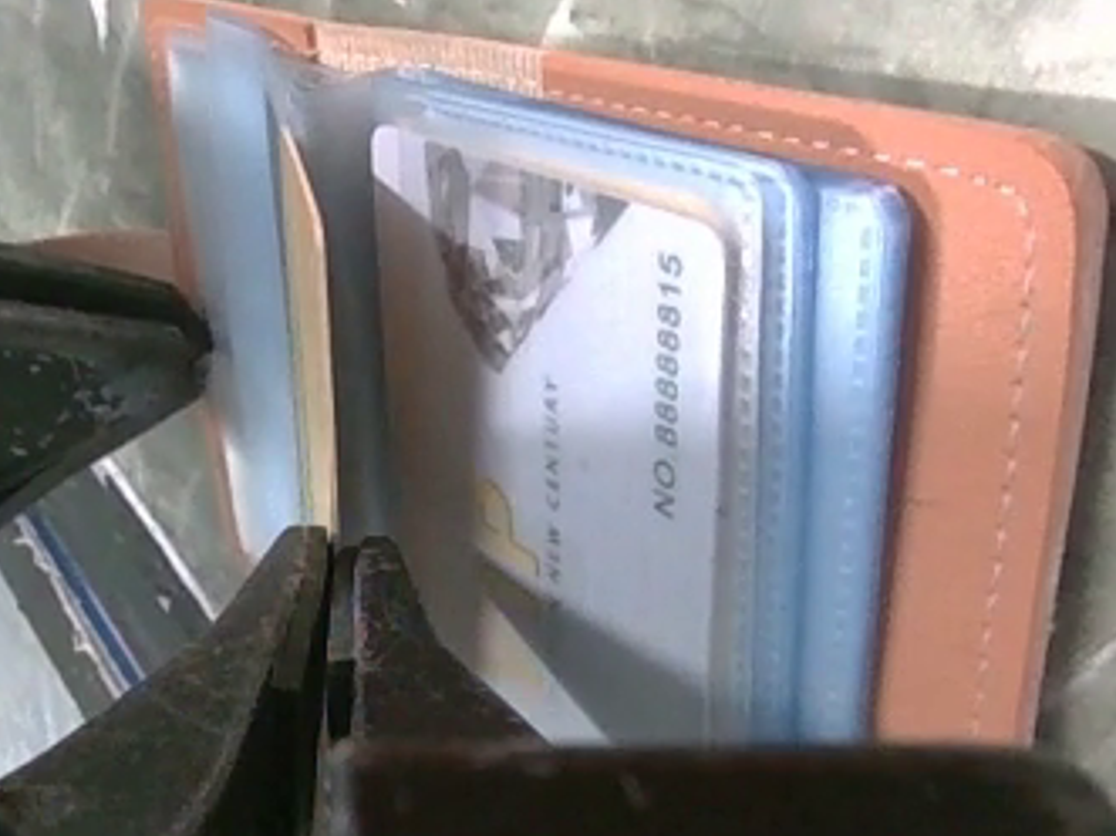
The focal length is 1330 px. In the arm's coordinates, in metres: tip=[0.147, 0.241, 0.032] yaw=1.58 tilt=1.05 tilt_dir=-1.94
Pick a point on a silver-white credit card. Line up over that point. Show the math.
Silver-white credit card: at (558, 308)
Spot straight below the gripper: (465, 503)
Error right in the image ≈ 0.013 m
Error up in the image ≈ 0.032 m
Image right, in the arm's axes = (cos(yaw), sin(yaw)) = (cos(1.58), sin(1.58)) = (-0.009, 1.000)
Image up, in the arm's axes = (-sin(yaw), cos(yaw)) = (-1.000, -0.009)
Move = error right × image right + error up × image up = 0.013 × (-0.009, 1.000) + 0.032 × (-1.000, -0.009) = (-0.032, 0.013) m
Goal = tip + move = (0.147, 0.241) + (-0.032, 0.013) = (0.115, 0.254) m
Length of the move = √((-0.032)² + 0.013²) = 0.035 m
Lined up already (within 0.02 m)? 0.035 ≥ 0.02, so no
